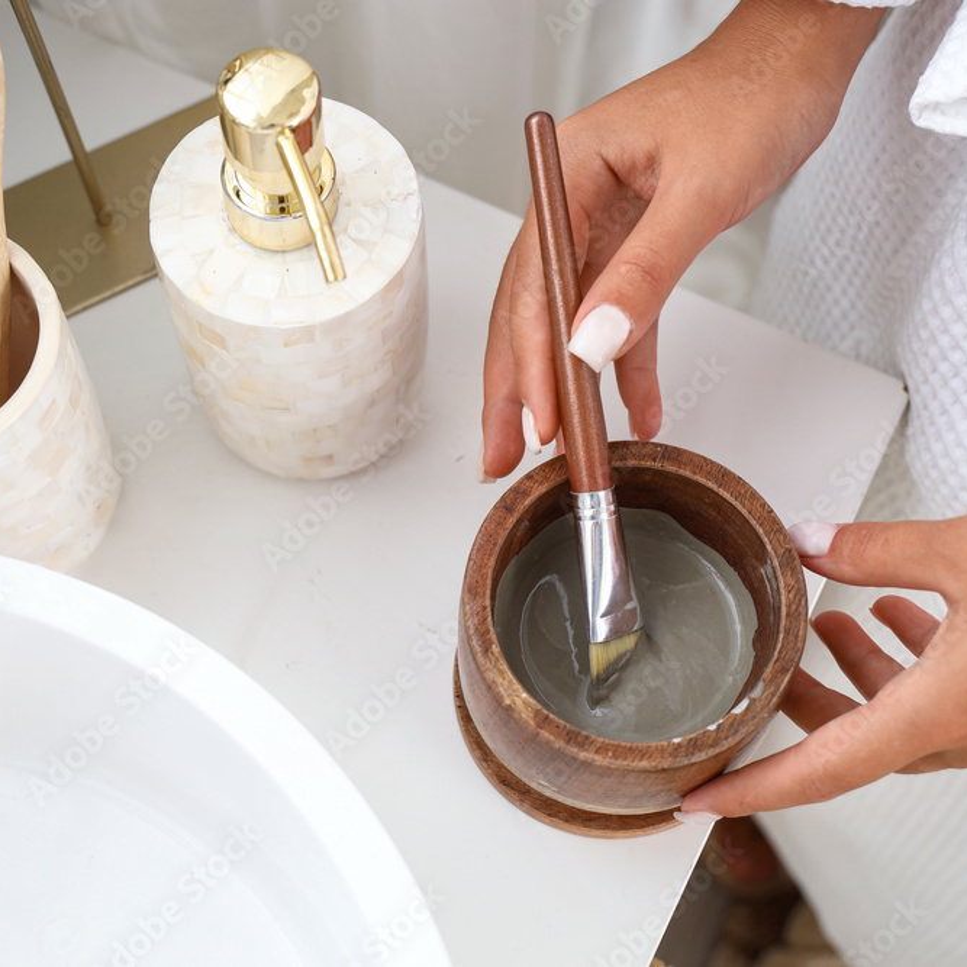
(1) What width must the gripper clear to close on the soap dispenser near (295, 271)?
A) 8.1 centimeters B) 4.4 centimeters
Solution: A) 8.1 centimeters
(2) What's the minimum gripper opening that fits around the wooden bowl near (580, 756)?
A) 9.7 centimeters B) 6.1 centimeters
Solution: A) 9.7 centimeters
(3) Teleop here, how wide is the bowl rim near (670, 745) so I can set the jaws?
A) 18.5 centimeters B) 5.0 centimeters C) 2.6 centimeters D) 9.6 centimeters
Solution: D) 9.6 centimeters
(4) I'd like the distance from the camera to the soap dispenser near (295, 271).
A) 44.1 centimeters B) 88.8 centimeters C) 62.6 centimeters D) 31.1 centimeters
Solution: A) 44.1 centimeters
